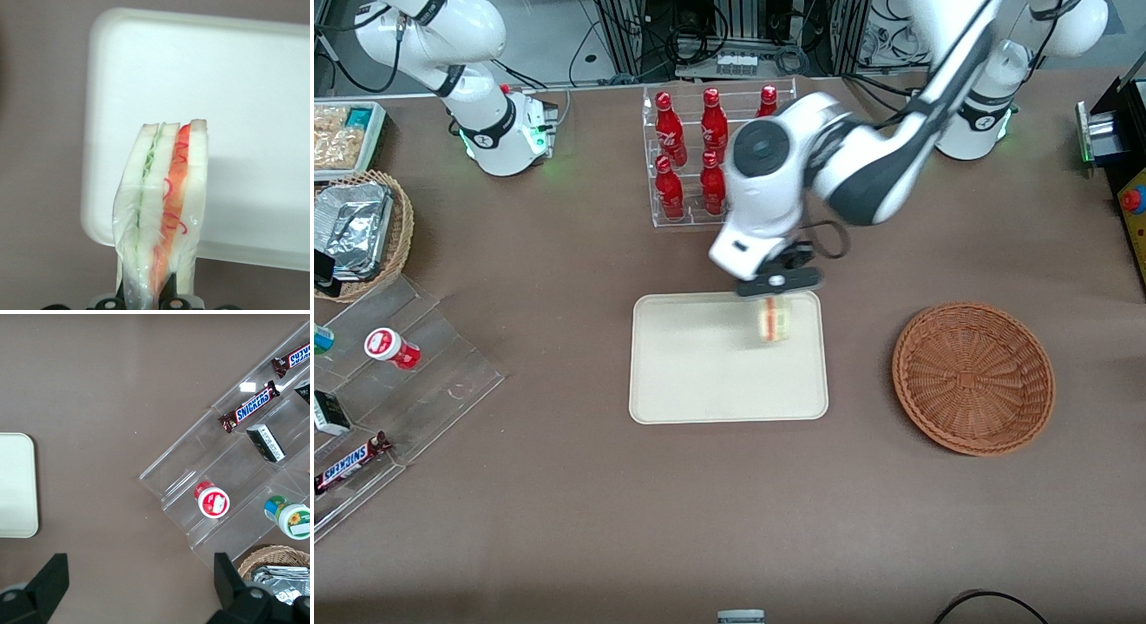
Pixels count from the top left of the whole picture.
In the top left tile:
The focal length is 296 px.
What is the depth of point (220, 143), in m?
0.335
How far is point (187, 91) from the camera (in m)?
0.327
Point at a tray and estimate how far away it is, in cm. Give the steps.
Pixel: (295, 114)
Edges: (240, 262), (262, 22)
Span in pixels = sqrt((262 - 240)**2 + (262 - 22)**2) = 241 px
True span ~ 27.1 cm
Depth = focal length * true span / span in pixels = 296 * 27.1 / 241 = 33.3 cm
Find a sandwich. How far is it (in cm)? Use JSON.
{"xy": [161, 222], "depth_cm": 14.8}
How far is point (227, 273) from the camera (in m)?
0.365
